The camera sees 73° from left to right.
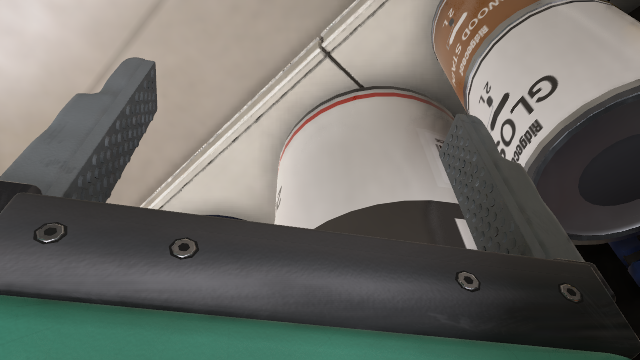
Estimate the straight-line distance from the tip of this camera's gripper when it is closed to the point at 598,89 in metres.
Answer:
0.20

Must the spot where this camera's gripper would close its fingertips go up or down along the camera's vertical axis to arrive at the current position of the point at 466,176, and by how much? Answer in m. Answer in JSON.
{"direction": "down", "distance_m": 0.025}

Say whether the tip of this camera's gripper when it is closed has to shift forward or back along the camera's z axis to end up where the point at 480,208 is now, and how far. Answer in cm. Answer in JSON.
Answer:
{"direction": "back", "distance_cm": 2.7}

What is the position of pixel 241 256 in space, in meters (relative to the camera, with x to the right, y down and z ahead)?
(-0.013, 0.013, 0.072)

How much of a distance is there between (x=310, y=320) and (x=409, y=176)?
1.159 ft

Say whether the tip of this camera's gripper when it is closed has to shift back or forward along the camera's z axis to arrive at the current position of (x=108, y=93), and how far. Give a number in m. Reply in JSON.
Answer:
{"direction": "back", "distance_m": 0.037}

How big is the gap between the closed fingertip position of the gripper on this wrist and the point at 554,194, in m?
0.23

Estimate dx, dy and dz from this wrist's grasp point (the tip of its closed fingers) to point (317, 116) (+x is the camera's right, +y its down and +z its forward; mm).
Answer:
(1, -53, 374)

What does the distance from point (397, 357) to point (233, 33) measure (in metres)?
0.67

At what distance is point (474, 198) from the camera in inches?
5.57

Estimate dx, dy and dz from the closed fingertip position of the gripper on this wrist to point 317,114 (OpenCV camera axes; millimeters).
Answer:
(1, -56, 377)

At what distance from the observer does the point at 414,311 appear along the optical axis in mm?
70

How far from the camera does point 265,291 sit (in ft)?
0.22

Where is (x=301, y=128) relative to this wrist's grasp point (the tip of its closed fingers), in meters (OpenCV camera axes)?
(-0.019, -0.040, 0.387)

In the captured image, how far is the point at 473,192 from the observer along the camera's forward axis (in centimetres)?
14.3

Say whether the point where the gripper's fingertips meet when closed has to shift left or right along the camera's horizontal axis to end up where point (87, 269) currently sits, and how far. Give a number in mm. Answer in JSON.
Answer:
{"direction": "left", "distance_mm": 31}

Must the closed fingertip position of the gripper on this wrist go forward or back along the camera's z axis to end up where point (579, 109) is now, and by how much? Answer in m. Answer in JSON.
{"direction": "forward", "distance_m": 0.101}

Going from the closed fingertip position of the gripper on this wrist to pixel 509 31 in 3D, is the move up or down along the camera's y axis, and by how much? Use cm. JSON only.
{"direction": "up", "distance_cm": 9.6}

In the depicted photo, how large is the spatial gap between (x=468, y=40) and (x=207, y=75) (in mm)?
452

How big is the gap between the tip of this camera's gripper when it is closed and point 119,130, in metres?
0.07
